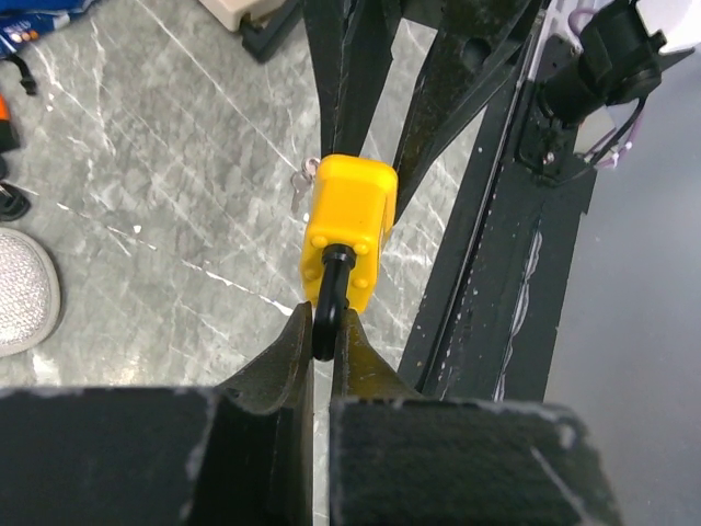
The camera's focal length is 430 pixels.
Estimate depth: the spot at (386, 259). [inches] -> 16.2 inches
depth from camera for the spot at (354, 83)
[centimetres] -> 14.1 centimetres
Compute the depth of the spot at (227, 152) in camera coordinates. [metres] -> 0.384 metres
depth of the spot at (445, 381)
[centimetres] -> 40.3 centimetres
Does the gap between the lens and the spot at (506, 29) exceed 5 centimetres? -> Yes
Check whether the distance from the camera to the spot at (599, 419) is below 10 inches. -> No
